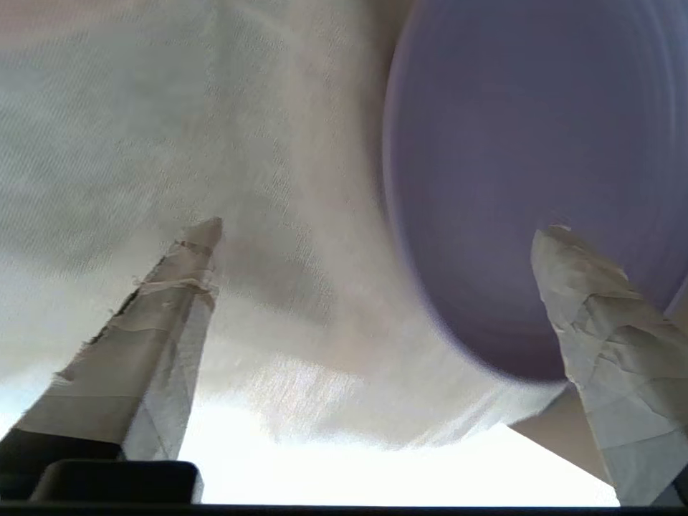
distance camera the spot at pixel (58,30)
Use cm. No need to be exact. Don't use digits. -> Twelve centimetres
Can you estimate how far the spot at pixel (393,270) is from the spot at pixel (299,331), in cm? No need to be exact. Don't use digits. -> Five centimetres
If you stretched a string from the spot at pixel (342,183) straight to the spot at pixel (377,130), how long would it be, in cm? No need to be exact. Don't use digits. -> Two centimetres
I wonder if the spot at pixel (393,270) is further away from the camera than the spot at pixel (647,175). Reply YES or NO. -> NO
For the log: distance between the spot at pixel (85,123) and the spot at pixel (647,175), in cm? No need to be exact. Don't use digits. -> Twenty-five centimetres
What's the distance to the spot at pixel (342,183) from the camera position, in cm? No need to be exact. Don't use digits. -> Sixteen centimetres
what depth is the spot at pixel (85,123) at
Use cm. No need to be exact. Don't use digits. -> Thirteen centimetres
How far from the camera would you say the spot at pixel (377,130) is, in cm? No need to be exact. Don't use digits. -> Sixteen centimetres
